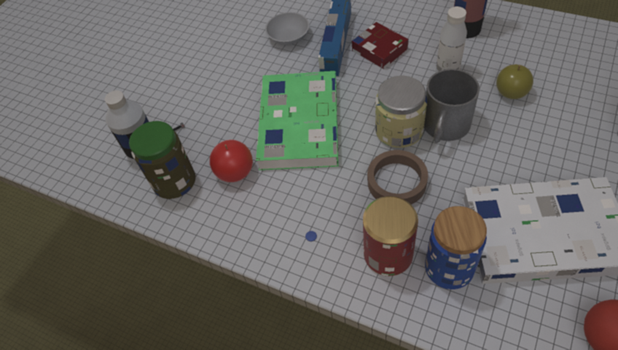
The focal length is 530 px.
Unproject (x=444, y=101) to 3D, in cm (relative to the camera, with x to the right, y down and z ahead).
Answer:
(24.2, -13.1, 95.6)

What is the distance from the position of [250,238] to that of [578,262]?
47.8 centimetres

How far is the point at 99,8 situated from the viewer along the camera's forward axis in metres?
1.229

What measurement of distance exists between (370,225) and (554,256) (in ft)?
0.881

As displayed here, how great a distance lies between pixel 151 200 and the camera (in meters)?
0.905

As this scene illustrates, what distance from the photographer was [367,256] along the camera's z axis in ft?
2.528

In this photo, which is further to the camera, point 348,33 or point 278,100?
point 348,33

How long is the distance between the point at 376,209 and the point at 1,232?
5.384 feet

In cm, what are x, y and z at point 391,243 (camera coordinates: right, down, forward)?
(10.8, 9.0, 70.0)

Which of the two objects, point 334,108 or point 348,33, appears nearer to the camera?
point 334,108

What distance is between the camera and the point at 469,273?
0.728m

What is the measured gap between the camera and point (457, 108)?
2.791 feet

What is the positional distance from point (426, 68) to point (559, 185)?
34.1cm

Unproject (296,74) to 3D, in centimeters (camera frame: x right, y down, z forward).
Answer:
(-2.3, -18.9, 100.5)

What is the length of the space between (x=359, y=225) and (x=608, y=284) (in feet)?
1.184

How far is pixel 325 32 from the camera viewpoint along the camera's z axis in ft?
3.402

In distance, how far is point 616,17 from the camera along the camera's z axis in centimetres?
219.8

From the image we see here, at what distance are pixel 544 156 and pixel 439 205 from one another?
20.2 cm

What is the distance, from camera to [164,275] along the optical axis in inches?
67.44

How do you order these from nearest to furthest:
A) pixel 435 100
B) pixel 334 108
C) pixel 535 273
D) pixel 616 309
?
pixel 616 309
pixel 535 273
pixel 435 100
pixel 334 108

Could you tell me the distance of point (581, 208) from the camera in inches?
30.99

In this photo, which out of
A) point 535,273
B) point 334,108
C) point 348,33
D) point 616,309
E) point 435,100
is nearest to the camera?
point 616,309

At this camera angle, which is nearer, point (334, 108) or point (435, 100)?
point (435, 100)
